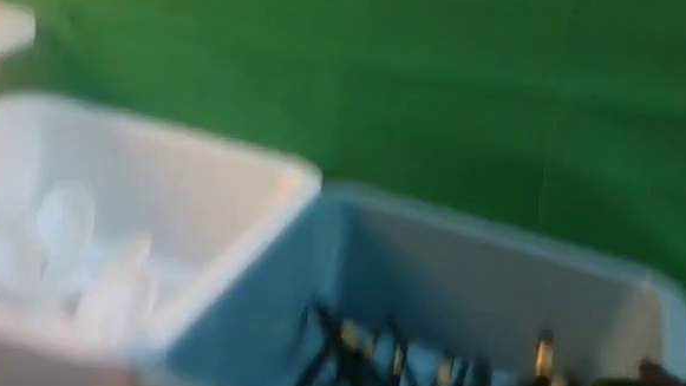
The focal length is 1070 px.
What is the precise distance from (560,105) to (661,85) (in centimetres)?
5.6

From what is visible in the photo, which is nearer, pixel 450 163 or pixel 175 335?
pixel 175 335

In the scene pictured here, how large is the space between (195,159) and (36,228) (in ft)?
0.370

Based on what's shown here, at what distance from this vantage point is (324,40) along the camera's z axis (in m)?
0.666

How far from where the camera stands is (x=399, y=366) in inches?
23.51

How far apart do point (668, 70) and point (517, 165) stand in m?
0.101

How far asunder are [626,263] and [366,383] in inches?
6.82

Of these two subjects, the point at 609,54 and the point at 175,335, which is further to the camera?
the point at 609,54

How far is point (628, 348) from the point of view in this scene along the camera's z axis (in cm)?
58.9

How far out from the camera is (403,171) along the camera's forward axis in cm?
67.3

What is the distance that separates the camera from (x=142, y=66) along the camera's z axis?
0.714m

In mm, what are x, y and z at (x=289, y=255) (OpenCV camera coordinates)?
(-29, 34, 580)

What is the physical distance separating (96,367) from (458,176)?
0.300m

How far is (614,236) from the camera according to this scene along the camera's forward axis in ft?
2.100

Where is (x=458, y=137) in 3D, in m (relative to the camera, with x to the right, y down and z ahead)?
(0.070, -0.034, 0.655)

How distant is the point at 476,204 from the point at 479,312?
7.3 cm

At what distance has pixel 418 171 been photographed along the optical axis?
0.669m

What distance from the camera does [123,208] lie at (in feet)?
2.228

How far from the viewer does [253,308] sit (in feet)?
1.756

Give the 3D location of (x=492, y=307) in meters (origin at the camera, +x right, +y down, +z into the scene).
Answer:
(0.085, 0.066, 0.621)

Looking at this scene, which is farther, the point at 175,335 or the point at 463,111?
the point at 463,111
